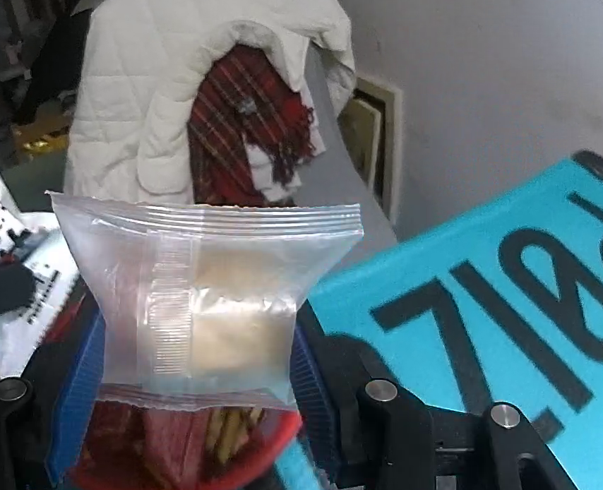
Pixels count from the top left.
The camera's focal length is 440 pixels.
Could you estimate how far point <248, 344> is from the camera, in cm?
I'd estimate 11.1 cm.

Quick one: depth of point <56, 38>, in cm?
Roughly 177.2 cm from the viewpoint.

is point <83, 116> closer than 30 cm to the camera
No.

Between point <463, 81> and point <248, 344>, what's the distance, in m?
~0.745 m

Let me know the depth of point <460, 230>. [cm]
40.3 cm, roughly.

